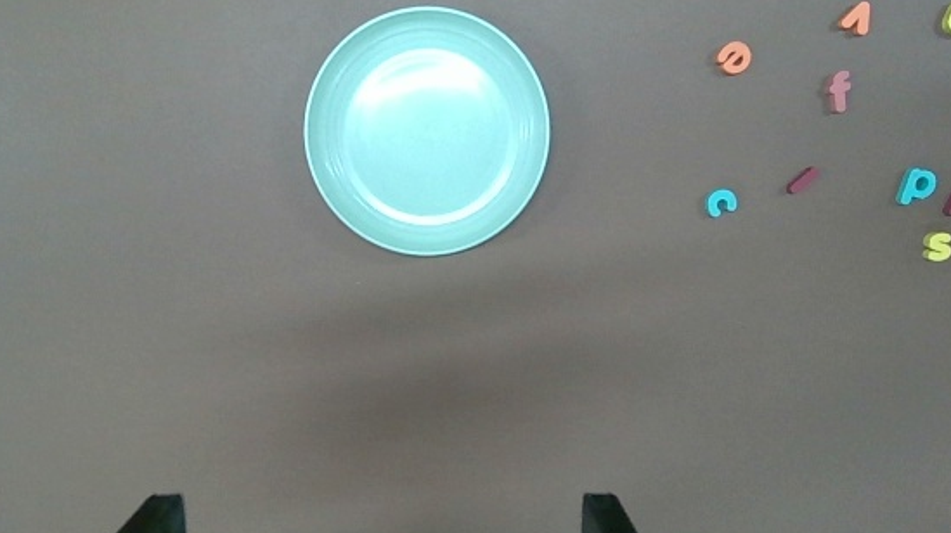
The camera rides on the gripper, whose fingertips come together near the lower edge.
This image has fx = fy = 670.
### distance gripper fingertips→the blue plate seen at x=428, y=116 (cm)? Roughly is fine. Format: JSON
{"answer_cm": 43}

